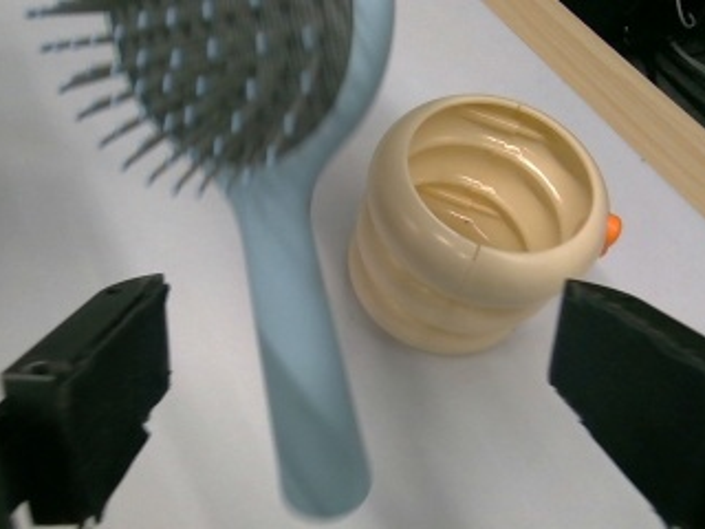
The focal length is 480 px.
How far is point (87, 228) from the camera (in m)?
0.286
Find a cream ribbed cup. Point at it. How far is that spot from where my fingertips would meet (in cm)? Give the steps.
Where the fingertips would meet: pixel (350, 292), depth ≈ 11.2 cm
Cream ribbed cup: pixel (483, 225), depth ≈ 24.8 cm
Forward = object depth − fingertip depth = 24.8 − 11.2 = 13.6 cm
Right of the fingertips ≈ 8.0 cm
Down from the fingertips ≈ -2.6 cm
Straight-line distance = √(forward² + right² + down²) = √(13.6² + 8.0² + (-2.6)²) = 16.0 cm
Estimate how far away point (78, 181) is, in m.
0.300
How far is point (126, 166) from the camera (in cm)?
30.8
